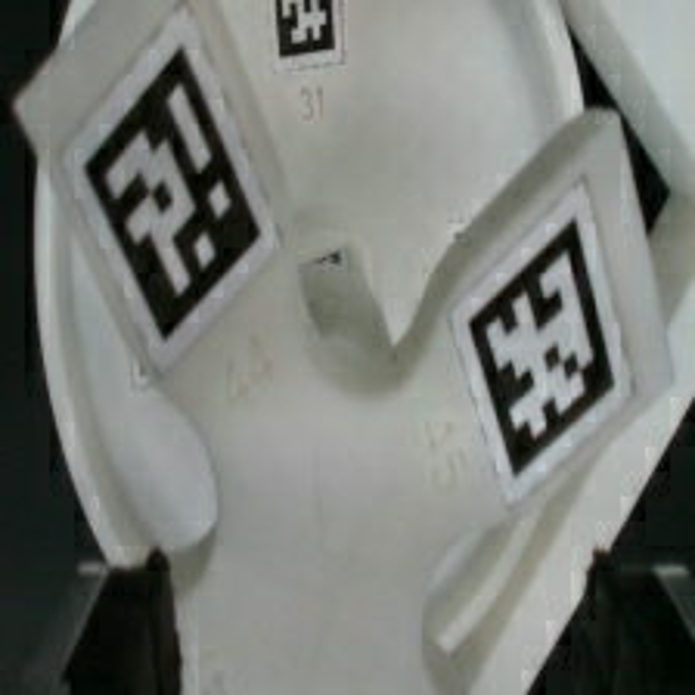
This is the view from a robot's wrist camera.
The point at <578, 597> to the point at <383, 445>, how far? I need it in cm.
15.1
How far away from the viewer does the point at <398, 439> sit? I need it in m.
0.087
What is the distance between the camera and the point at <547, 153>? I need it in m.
0.084
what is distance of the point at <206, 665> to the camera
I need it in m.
0.094
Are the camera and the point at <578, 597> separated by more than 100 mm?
Yes.
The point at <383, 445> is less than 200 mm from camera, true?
Yes.
